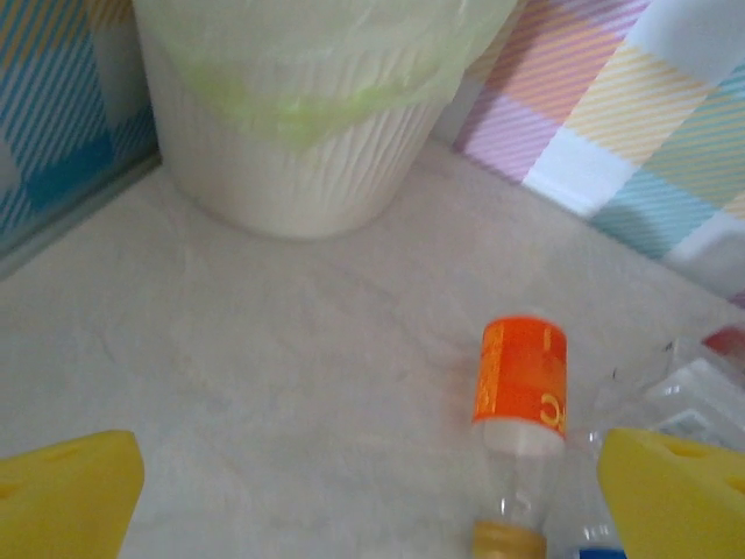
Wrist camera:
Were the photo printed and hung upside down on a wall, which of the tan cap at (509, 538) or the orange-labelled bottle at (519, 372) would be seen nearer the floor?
the orange-labelled bottle
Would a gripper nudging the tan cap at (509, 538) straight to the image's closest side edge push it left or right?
right
